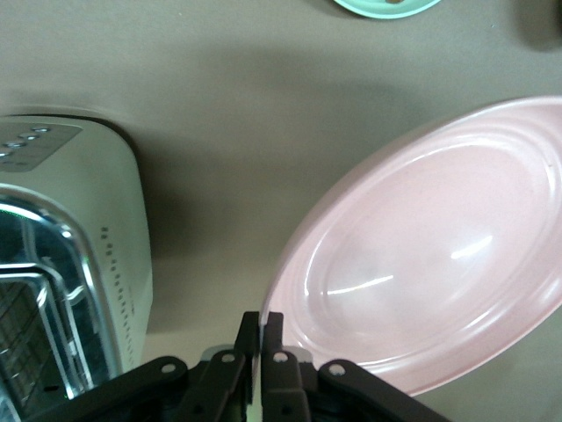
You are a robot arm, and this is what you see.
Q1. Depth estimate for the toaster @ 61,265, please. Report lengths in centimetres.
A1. Around 19.7 cm.

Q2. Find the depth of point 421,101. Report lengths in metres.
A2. It's 0.381 m away.

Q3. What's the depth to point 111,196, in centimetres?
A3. About 25.1 cm.

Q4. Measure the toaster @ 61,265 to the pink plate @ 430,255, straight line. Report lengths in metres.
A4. ~0.210 m

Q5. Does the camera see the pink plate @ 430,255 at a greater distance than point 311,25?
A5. no

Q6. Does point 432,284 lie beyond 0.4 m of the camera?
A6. no

